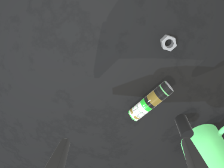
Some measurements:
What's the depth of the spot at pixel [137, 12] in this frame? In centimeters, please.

15.4 cm

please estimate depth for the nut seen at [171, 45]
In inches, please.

6.5 in

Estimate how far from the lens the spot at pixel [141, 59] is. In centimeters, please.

18.0 cm

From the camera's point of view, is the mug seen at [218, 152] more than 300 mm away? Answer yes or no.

no

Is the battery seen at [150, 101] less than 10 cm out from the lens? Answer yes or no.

no

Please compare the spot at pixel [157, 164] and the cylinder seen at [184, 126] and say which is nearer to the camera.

the cylinder seen at [184, 126]

